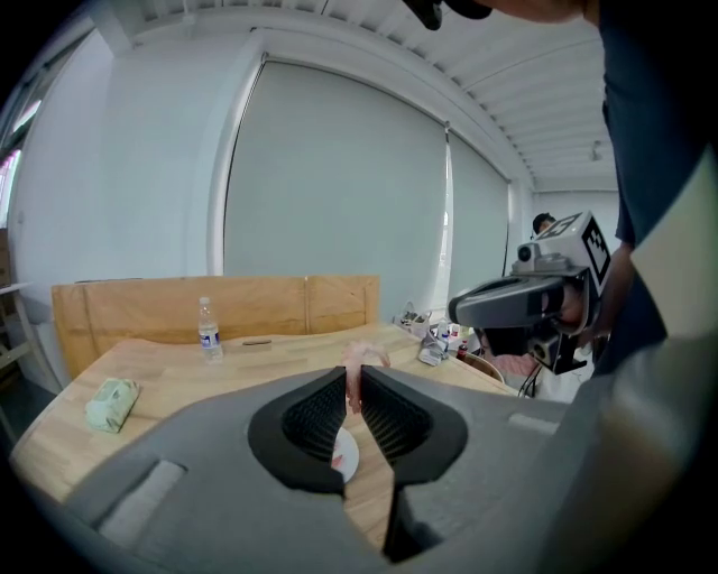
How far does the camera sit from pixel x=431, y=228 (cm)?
Along the camera's viewing axis, pixel x=431, y=228 is 145.8 centimeters out.
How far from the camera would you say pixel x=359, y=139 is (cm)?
From the viewpoint of this photo, pixel x=359, y=139 is 101.3 centimeters away.
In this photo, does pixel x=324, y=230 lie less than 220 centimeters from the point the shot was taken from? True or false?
True.
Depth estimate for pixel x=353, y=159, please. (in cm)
The estimated depth of pixel x=353, y=159 from the camera is 102.9 centimeters.
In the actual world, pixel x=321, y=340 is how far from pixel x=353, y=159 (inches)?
Measured in 3D, the distance from pixel x=321, y=340 to pixel x=353, y=159 is 46.2 inches.
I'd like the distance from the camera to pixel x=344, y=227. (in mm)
The range from the camera to pixel x=344, y=227 is 1095 millimeters.
